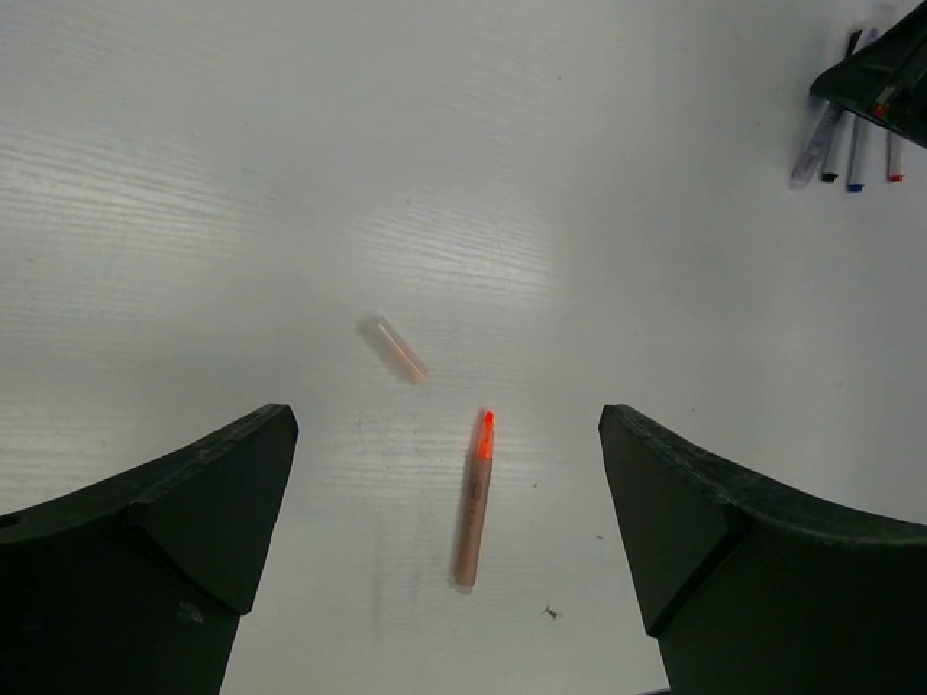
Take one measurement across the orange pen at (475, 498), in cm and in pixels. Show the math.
True span ≈ 10.4 cm
Endpoints: (463, 586), (488, 411)
Span in pixels = √((488 − 463)² + (586 − 411)²) = 177 px
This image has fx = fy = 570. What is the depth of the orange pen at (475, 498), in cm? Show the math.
Depth = focal length × true span ÷ span in pixels = 570 × 10.4 ÷ 177 = 33.5 cm
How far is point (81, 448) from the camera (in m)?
0.246
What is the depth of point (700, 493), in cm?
8.9
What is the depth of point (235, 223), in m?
0.258
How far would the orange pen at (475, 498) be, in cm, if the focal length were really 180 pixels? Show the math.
Depth = focal length × true span ÷ span in pixels = 180 × 10.4 ÷ 177 = 10.6 cm
